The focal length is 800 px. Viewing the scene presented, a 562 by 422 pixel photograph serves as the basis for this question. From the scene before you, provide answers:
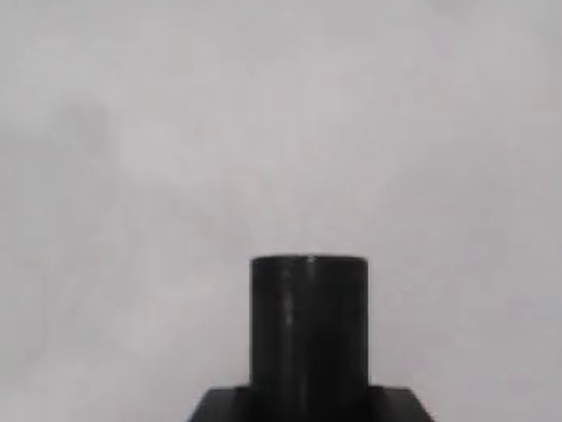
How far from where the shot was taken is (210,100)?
266 millimetres

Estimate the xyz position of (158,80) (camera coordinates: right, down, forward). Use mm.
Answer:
(-39, -42, 262)

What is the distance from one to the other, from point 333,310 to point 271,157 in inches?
6.25

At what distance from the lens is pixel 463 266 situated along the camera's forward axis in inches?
11.08

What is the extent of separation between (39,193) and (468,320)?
148 mm

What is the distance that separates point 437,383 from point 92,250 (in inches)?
4.81

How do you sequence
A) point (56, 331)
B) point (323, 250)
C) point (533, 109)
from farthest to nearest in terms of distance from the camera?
point (533, 109), point (323, 250), point (56, 331)

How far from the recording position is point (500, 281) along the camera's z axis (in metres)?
0.285

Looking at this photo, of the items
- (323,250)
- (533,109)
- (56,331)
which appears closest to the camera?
(56,331)

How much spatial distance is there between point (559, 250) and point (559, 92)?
62mm

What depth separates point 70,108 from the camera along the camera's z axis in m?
0.252

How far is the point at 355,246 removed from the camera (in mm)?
271

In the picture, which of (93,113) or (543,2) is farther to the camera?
(543,2)

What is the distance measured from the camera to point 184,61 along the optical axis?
0.266 meters

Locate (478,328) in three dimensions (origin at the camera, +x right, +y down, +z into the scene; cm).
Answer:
(6.9, 4.1, 27.8)

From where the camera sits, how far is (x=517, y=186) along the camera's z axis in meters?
0.294

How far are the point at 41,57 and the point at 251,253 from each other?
89 millimetres

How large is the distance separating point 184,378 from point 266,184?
0.223ft

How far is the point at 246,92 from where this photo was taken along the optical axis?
0.886 ft

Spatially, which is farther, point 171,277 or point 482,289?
point 482,289

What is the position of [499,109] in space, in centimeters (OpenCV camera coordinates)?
(8.1, -3.7, 29.9)

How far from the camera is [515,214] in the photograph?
0.292 meters

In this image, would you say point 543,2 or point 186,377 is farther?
point 543,2
